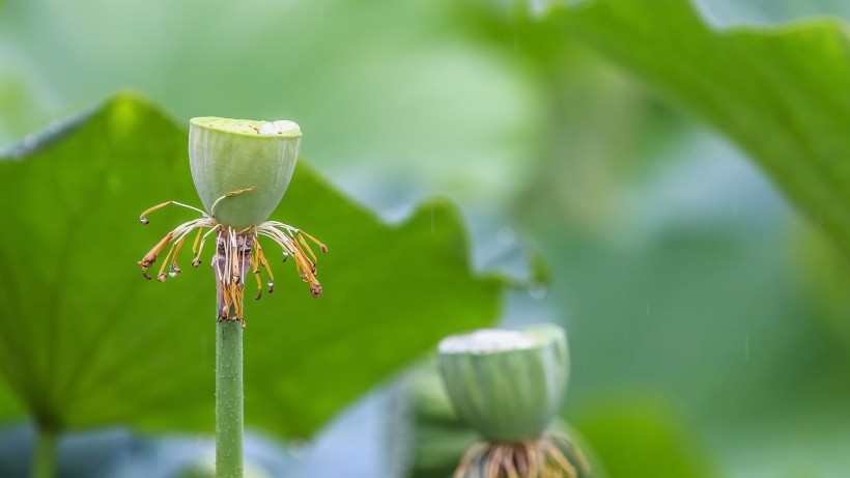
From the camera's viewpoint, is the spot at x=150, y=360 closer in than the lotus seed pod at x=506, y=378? No
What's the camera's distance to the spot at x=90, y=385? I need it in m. It's about 0.941 metres away.
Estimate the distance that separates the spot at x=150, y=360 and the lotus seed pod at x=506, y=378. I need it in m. It comes to 0.252 metres.
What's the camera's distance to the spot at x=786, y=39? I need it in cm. 95.6 centimetres.
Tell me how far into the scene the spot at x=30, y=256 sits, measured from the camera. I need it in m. Roughly 0.912 metres from the viewpoint.
